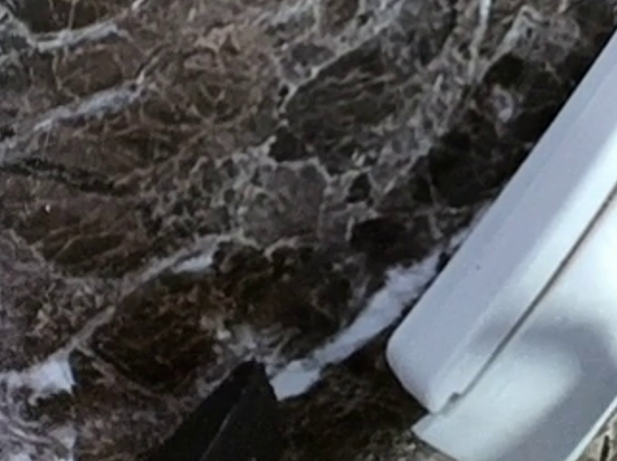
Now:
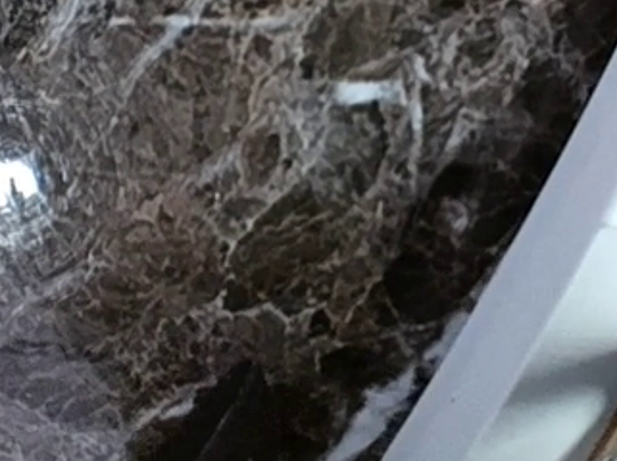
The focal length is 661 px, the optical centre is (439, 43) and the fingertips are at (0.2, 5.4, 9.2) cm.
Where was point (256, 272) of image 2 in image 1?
[309, 123]
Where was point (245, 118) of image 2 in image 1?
out of view
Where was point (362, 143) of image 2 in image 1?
[434, 16]
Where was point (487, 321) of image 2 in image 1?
[517, 196]
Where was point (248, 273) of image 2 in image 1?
[301, 123]
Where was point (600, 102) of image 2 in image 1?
out of view
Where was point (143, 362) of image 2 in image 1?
[169, 202]
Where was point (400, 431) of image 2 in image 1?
[413, 309]
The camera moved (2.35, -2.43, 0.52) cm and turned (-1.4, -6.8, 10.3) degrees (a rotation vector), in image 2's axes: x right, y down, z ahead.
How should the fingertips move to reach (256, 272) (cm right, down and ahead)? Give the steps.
In image 1: (309, 123)
Lens distortion: too large to triangulate
Depth by eye ≈ 9.9 cm
Right of the camera ≈ -2.9 cm
Down from the camera ≈ 3.7 cm
Offset = (right, down, depth) − fingertips = (-2.9, 3.7, 9.9) − (0.2, 5.4, 9.2) = (-3.1, -1.7, 0.7) cm
If I closed now, would that point be between the fingertips? maybe
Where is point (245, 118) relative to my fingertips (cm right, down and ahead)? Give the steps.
In image 1: out of view, so can't triangulate
Depth by eye ≈ 10.0 cm
Right of the camera = (x − centre x) × depth / focal length = (245 − 439) × 10.0 / 661 = -2.9 cm
Down from the camera = (y − centre y) × depth / focal length = (118 − 43) × 10.0 / 661 = 1.1 cm
Offset = (right, down, depth) − fingertips = (-2.9, 1.1, 10.0) − (0.2, 5.4, 9.2) = (-3.1, -4.3, 0.8) cm
If I closed now, would that point be between the fingertips? no
